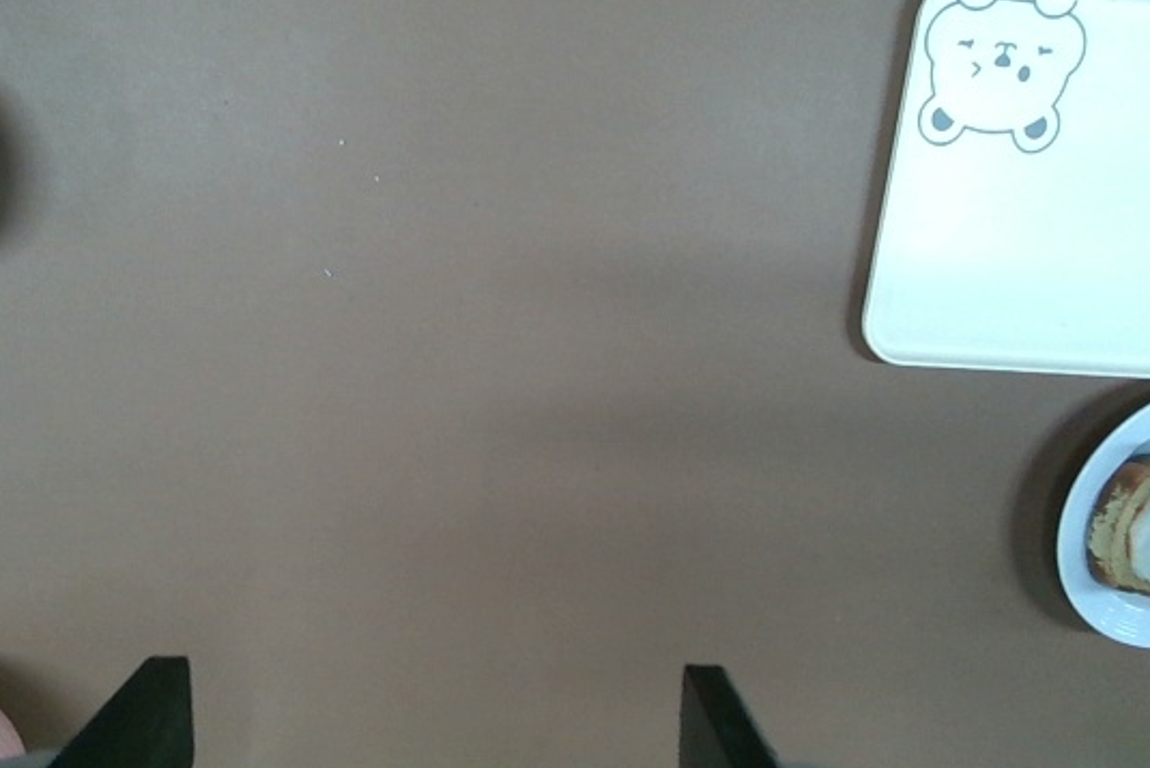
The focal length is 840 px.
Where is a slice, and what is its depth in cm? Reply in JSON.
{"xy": [1131, 523], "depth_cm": 61.1}
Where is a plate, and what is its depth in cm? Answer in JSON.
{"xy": [1136, 620], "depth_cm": 65.1}
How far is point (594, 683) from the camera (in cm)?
66.2
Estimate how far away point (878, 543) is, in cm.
65.2
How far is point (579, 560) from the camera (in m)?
0.635
